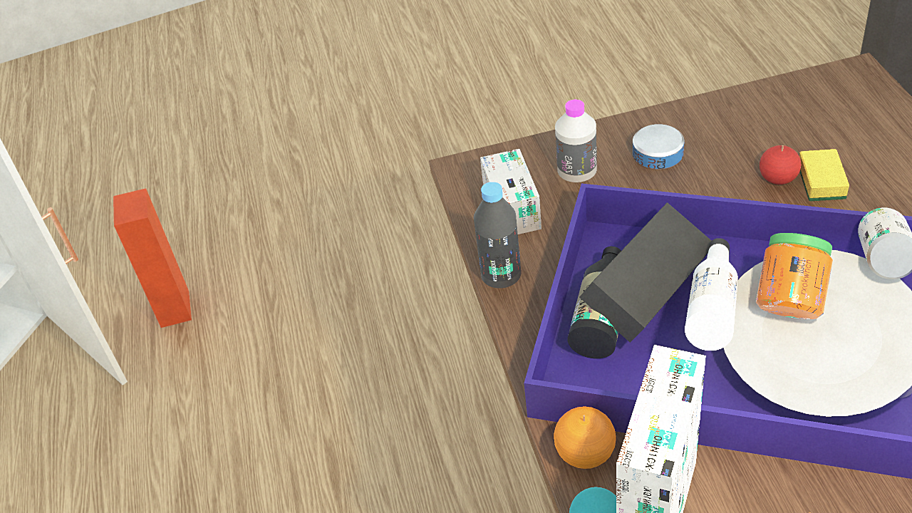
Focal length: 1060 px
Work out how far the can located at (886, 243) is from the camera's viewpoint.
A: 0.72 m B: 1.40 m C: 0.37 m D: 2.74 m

B

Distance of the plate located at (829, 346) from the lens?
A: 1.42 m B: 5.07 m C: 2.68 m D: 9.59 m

A

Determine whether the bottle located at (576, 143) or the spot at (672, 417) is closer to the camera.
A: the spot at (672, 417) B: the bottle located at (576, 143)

A

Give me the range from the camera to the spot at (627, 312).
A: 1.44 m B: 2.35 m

A

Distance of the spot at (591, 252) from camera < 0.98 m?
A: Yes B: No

B

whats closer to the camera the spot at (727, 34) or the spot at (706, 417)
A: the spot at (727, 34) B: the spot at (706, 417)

B

